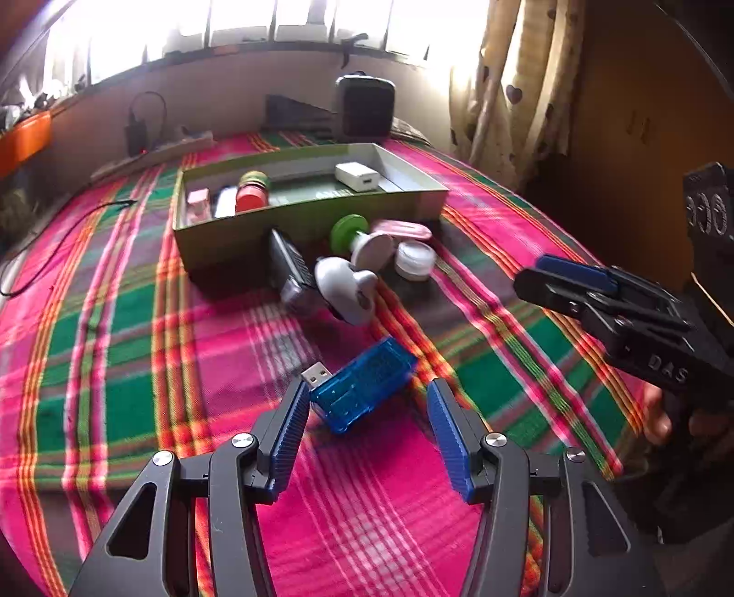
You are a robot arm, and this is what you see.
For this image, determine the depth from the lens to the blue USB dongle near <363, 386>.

4.9 in

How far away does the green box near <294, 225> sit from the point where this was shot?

7.7 in

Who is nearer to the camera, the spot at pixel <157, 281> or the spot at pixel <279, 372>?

The spot at pixel <279, 372>

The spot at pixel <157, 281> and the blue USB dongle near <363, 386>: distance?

6.6 in

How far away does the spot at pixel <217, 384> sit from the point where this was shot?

5.0 in

